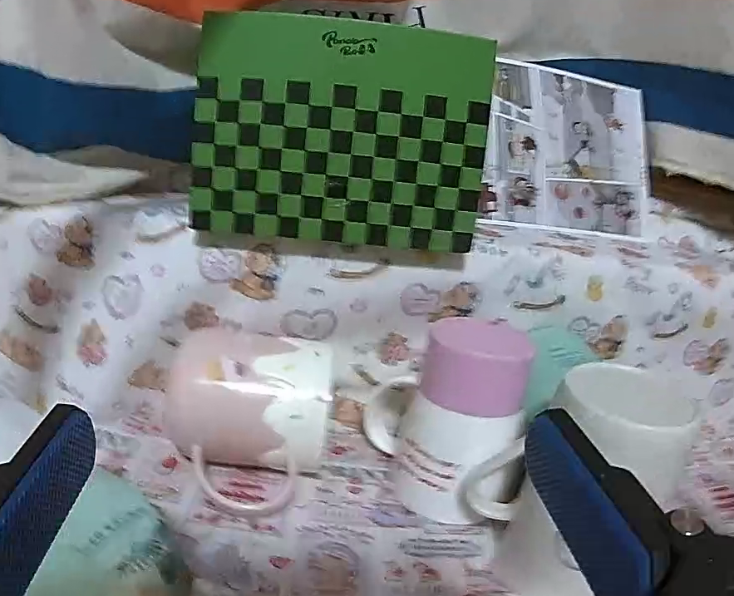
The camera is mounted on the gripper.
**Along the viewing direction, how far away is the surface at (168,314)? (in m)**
Approximately 0.314 meters.

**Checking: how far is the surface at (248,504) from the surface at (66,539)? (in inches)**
Approximately 4.6 inches.

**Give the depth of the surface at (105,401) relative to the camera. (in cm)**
Approximately 32.1 centimeters.

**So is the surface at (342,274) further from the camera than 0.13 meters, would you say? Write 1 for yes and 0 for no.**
1

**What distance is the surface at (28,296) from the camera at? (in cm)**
Approximately 31.4 centimeters.

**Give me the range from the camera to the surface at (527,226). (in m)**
Approximately 0.420 meters.

